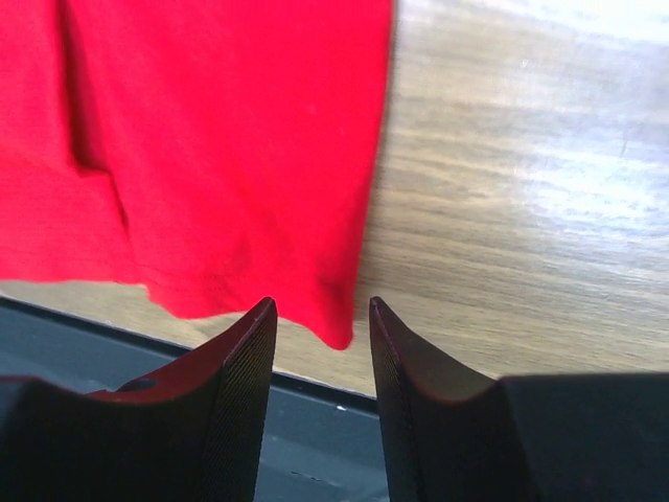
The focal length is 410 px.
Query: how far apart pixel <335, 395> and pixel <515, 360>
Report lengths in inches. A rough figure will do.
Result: That's roughly 4 inches.
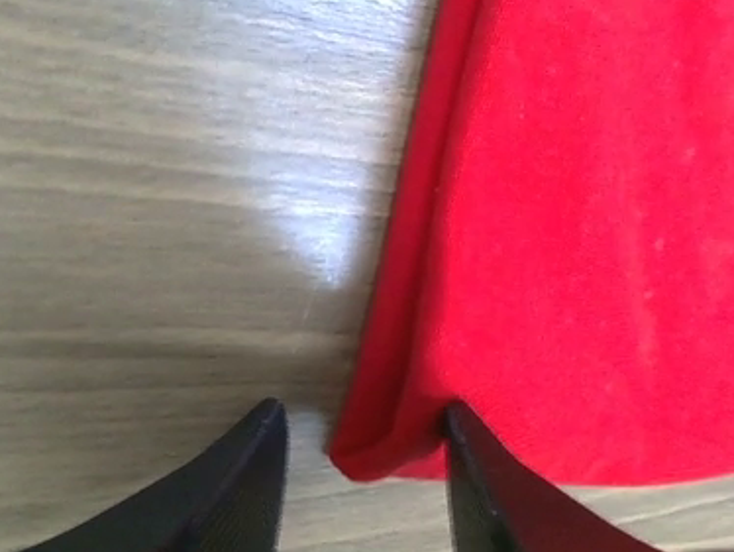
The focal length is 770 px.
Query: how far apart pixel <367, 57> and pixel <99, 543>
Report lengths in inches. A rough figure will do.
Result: That's roughly 4 inches.
